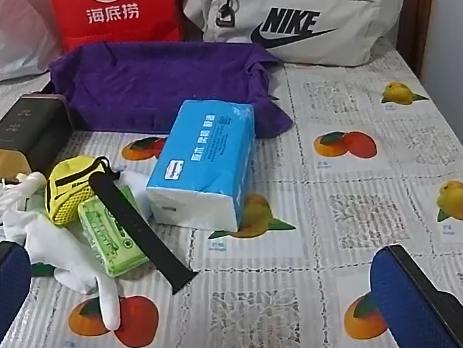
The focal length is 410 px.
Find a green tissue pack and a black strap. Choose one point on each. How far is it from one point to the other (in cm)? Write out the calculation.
Green tissue pack: pixel (107, 236), depth: about 35.4 cm
Black strap: pixel (103, 186), depth: about 37.4 cm
Gap across the image: about 4.4 cm
Depth gap = 37.4 - 35.4 = 2.0 cm
Distance = sqrt(gap across the image^2 + depth gap^2) = sqrt(4.4^2 + 2.0^2) = 4.8 cm
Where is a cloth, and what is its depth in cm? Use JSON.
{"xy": [114, 85], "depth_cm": 65.8}
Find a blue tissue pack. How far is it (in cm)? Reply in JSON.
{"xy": [198, 182], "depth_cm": 38.8}
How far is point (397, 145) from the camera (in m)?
0.490
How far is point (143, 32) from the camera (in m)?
0.716
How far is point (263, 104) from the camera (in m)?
0.528
